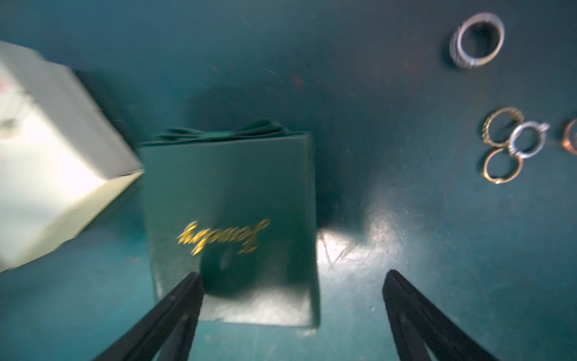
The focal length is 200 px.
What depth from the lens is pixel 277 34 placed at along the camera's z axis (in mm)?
122

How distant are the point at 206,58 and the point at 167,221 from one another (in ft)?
0.31

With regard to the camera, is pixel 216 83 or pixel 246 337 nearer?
pixel 216 83

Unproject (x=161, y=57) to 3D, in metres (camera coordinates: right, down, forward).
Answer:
(-0.082, -0.072, 0.132)

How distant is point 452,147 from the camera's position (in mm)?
119

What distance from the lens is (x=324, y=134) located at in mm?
127

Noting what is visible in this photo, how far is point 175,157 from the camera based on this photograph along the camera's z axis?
9.4 centimetres

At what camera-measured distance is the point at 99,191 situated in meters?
0.12

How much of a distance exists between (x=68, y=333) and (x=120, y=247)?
0.322ft

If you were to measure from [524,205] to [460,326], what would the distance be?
82 millimetres

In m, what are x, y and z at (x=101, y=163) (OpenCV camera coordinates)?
(-0.111, -0.006, 0.121)

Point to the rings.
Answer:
(513, 144)

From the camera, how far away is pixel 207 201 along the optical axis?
93mm

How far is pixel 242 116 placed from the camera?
0.430 ft

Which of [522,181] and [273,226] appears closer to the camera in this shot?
[273,226]

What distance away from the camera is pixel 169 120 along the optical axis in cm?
13.7

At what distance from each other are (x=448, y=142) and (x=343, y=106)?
65 millimetres

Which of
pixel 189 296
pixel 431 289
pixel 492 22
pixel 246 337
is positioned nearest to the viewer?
pixel 189 296
